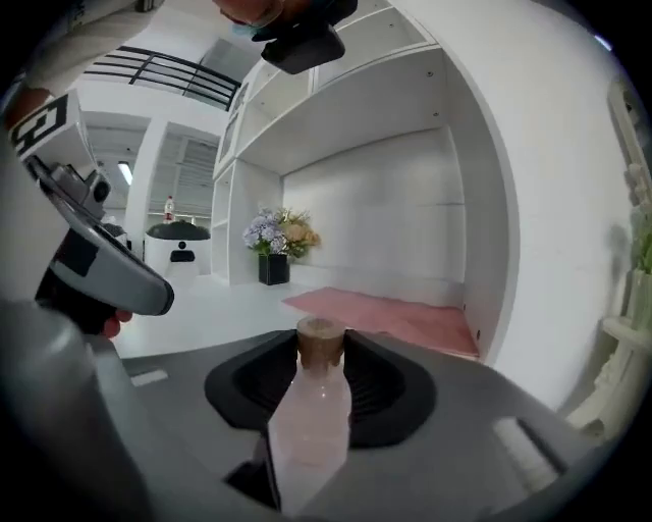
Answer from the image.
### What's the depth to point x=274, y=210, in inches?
25.1 in.

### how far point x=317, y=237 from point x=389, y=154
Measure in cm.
35.8 cm.

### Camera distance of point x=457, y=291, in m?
0.288 m.

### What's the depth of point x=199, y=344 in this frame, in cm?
17.3 cm.

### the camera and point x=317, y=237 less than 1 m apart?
Yes.

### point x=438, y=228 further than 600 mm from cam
No.

